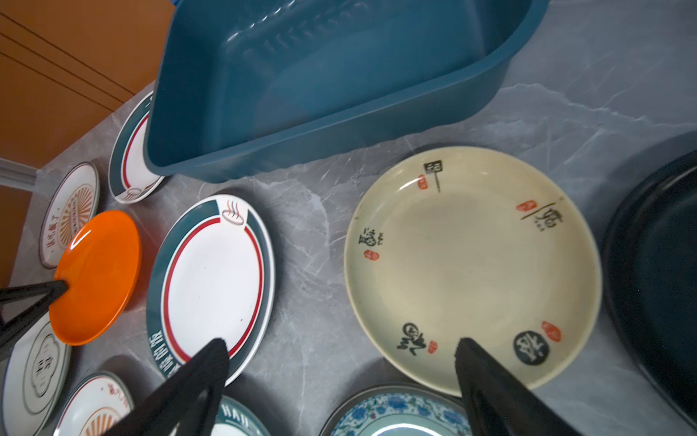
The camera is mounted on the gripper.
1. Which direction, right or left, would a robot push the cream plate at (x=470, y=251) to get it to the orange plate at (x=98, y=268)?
Left
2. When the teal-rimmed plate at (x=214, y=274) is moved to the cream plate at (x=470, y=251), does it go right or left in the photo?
Right
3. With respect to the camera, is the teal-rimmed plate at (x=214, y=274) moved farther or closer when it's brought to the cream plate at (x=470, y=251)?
Closer
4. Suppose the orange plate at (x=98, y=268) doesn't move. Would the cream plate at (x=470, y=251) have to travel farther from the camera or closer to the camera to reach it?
Farther
